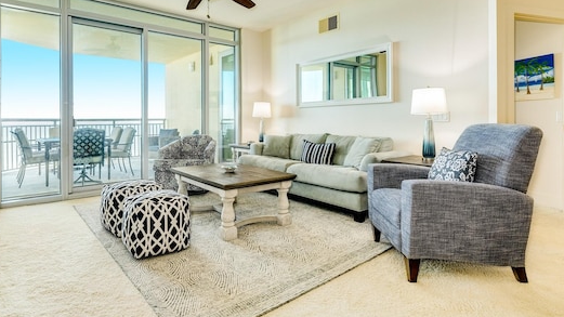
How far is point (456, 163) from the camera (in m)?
2.307
